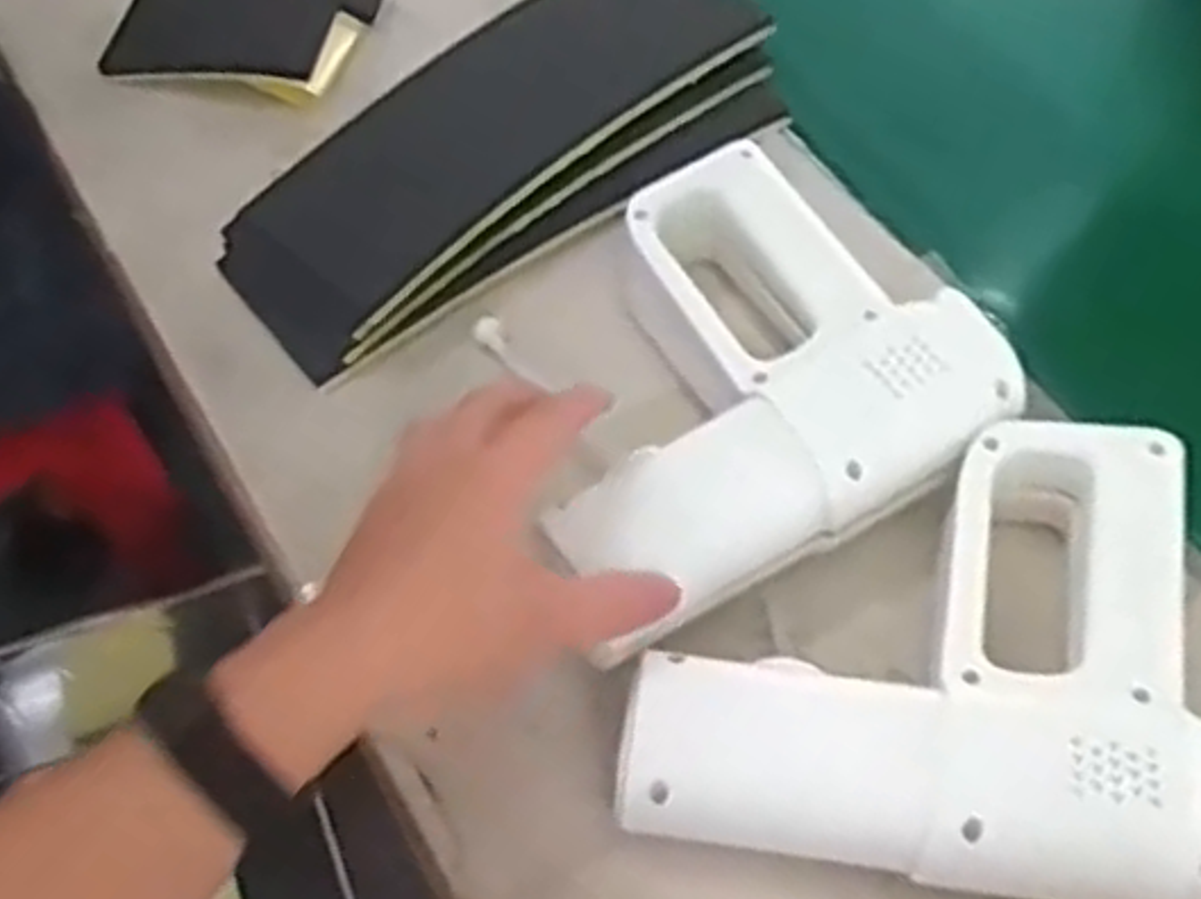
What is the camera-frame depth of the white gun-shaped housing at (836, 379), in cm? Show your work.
Opposite edges: (547, 535), (976, 306)
Physical size across the line of sight ≈ 21.0 cm
Apparent size = √((976 − 547)² + (535 − 306)²) = 486 px
Focal length ≈ 1350 px
Distance = focal length × physical size / apparent size = 1350 × 21.0 / 486 = 58.3 cm
